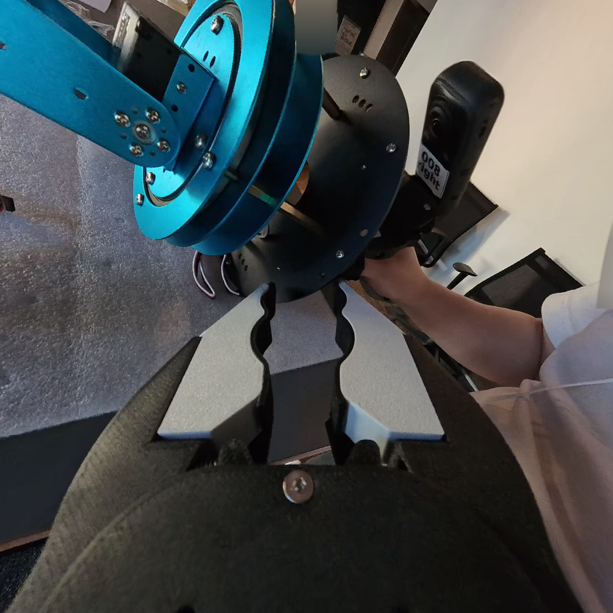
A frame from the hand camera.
(1) What's farther from the viewpoint: the spot at <210, 250> or the spot at <234, 98>?
[A] the spot at <210, 250>
[B] the spot at <234, 98>
Solution: A
(2) Estimate depth: the spot at <59, 75>.
[A] 3.1 inches
[B] 1.5 inches
Solution: A
(3) Identify the one closer to the camera: the spot at <394, 17> or the spot at <292, 94>.
[A] the spot at <292, 94>
[B] the spot at <394, 17>
Solution: A
(4) Work out how far the spot at <59, 75> is from the spot at <182, 78>.
[A] 1.5 inches
[B] 0.8 inches
Solution: A
(5) The spot at <234, 98> and the spot at <292, 94>: distance?
[A] 3.3 inches
[B] 1.8 inches
[C] 1.0 inches
Solution: C
